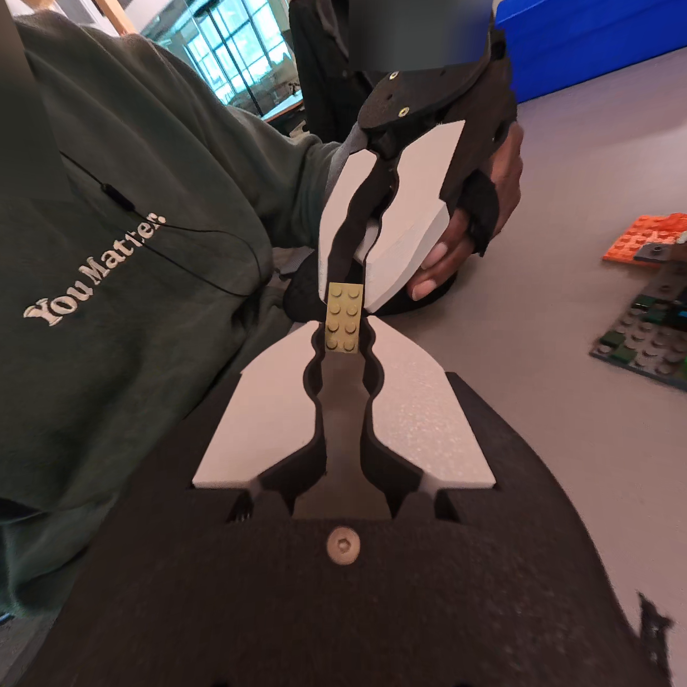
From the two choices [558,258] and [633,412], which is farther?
[558,258]

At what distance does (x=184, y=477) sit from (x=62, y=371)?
0.661 ft

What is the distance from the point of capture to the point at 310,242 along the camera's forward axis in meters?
0.401

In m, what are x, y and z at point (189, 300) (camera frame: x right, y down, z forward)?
(-0.138, -0.038, 0.257)

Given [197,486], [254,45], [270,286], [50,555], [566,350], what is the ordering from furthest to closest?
[254,45] → [270,286] → [50,555] → [566,350] → [197,486]

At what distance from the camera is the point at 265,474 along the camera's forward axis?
6.4 centimetres

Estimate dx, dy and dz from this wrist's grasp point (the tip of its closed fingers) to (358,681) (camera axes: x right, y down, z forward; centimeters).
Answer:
(0.2, 5.2, -10.7)

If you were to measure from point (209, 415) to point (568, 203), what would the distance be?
325 mm

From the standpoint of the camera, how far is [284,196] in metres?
0.367

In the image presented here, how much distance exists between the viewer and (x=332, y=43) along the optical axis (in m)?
1.005

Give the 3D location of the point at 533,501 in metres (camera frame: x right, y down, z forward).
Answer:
(0.039, 0.033, 0.060)

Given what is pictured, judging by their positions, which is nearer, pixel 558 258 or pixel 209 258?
pixel 558 258

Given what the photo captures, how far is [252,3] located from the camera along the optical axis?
4.374 meters

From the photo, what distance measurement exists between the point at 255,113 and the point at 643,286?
586.0 centimetres

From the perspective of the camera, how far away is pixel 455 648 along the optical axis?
3.9 centimetres

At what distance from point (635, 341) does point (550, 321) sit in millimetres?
42

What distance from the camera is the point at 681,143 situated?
0.245m

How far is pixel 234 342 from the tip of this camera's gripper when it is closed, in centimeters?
16.3

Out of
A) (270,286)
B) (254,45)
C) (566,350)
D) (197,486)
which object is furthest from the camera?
(254,45)

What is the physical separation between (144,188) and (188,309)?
4.38 inches

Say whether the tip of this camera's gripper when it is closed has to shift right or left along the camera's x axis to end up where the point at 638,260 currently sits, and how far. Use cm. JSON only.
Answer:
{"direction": "right", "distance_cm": 19.1}

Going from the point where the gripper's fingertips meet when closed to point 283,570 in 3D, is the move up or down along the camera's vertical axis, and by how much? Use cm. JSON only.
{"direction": "down", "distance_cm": 4.5}

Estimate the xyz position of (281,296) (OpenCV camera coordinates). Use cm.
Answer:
(-7.1, -5.4, 32.8)

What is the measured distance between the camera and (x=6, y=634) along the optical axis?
242 millimetres

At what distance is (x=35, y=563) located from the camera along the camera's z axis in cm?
20.3

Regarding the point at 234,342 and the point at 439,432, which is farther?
the point at 234,342

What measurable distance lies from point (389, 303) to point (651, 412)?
0.555 ft
